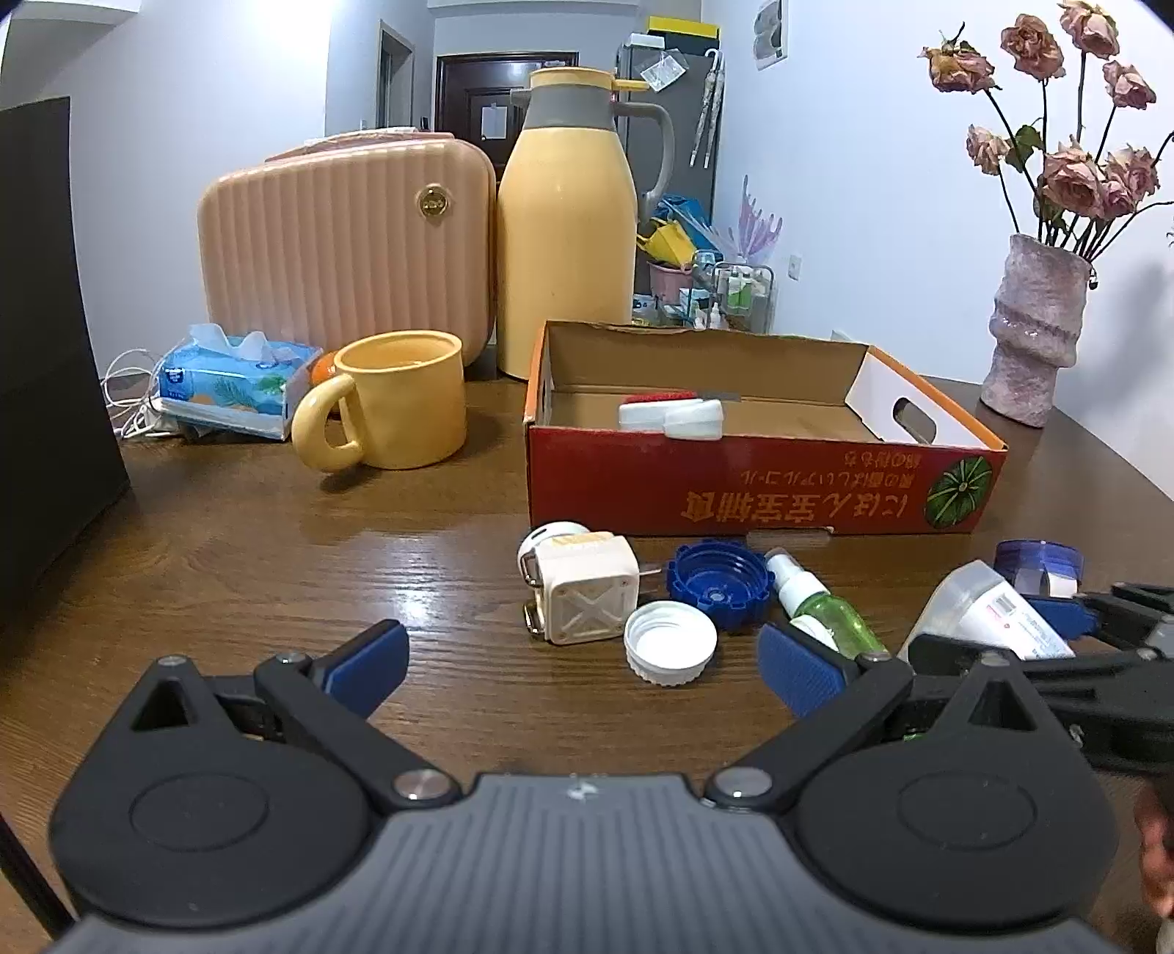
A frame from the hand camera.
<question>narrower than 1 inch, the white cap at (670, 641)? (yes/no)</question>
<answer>no</answer>
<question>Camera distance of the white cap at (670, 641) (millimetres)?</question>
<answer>235 millimetres</answer>
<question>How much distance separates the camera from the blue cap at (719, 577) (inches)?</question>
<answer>11.2 inches</answer>
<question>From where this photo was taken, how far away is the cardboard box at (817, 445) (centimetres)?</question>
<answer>28.7 centimetres</answer>
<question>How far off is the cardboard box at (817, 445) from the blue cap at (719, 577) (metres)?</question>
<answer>0.092 metres</answer>
